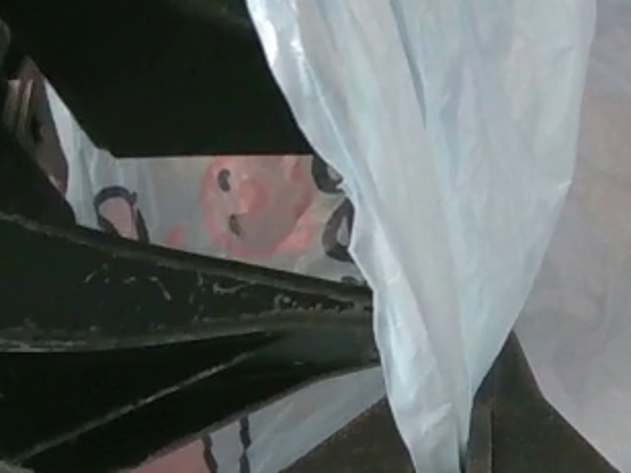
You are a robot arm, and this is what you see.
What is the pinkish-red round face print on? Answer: On a pale, plastic-looking sheet
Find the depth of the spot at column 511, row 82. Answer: 11.1 centimetres.
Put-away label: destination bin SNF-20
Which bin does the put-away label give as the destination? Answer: SNF-20
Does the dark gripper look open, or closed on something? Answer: Closed on pale plastic
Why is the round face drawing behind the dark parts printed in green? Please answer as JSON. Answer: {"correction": "The round face drawing is not green; it is pinkish-red."}
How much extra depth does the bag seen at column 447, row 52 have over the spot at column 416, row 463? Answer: 2.4 centimetres.
